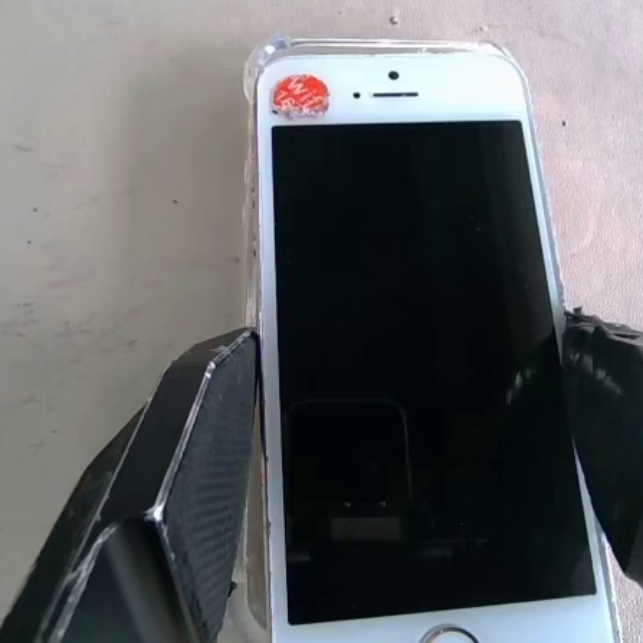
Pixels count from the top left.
Q: Suppose the robot wants the white smartphone dead centre in its view. Should it rotate the camera right or left?
A: right
Q: With x increasing rightward, is the step dx from the image centre to the white smartphone positive?
A: yes
